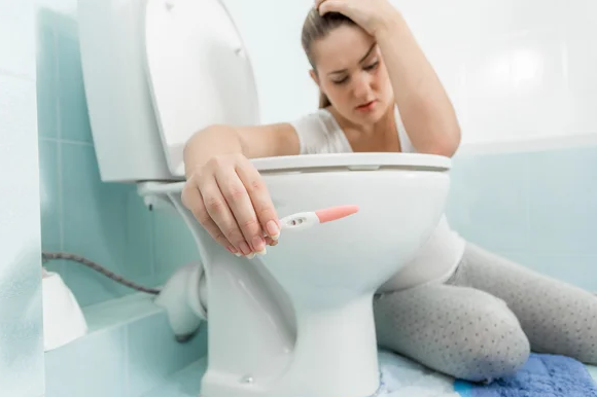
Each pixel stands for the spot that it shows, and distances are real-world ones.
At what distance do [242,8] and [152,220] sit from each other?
68 centimetres

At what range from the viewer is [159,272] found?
1.14m

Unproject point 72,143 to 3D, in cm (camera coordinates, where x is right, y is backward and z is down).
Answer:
(-44, -94, -11)

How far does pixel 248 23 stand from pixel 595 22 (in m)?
0.90

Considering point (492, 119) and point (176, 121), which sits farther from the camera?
point (492, 119)

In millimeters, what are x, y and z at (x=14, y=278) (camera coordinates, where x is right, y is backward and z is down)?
(-268, -454, 75)

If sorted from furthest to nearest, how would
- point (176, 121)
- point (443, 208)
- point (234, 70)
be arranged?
point (234, 70) > point (176, 121) > point (443, 208)

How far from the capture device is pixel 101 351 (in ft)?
2.48

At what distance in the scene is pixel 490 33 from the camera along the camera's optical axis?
4.08ft

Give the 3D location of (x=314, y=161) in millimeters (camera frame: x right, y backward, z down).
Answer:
(19, -569, -44)

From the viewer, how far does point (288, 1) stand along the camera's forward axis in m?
1.38

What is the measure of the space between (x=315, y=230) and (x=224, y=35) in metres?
0.57

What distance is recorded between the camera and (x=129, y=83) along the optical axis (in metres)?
0.80

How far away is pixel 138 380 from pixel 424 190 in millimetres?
582

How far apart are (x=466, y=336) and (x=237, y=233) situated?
0.46 metres

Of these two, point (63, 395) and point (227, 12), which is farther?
point (227, 12)

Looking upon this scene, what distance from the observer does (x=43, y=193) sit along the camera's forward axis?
861 millimetres

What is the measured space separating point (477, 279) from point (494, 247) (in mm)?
323

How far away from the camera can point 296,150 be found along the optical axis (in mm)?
887

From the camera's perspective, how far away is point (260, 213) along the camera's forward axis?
1.35 feet

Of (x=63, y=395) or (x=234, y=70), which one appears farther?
(x=234, y=70)

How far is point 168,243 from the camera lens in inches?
44.8

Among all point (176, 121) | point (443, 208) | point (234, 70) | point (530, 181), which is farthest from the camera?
point (530, 181)
